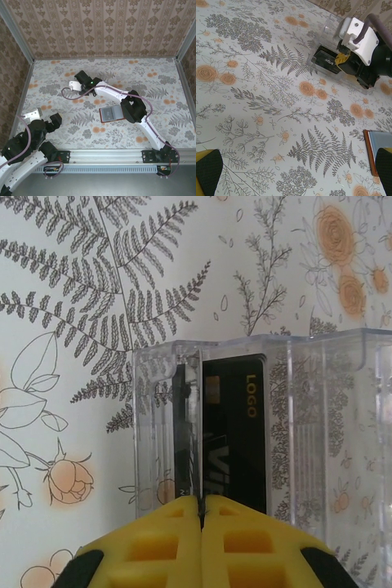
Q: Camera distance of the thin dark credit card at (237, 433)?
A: Around 113 millimeters.
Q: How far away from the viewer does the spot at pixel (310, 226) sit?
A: Around 202 millimeters.
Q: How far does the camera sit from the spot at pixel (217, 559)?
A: Around 61 millimeters.
